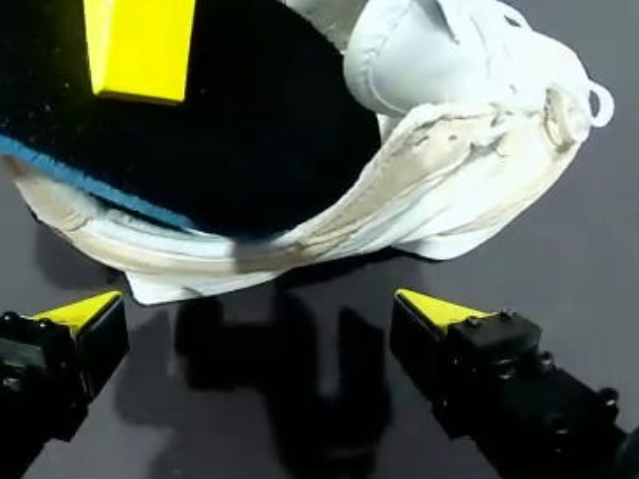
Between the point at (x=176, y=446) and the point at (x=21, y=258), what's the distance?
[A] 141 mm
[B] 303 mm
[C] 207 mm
A
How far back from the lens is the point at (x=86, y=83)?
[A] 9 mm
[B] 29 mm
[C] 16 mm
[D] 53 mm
D
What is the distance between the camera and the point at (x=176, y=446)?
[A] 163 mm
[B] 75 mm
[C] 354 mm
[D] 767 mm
A
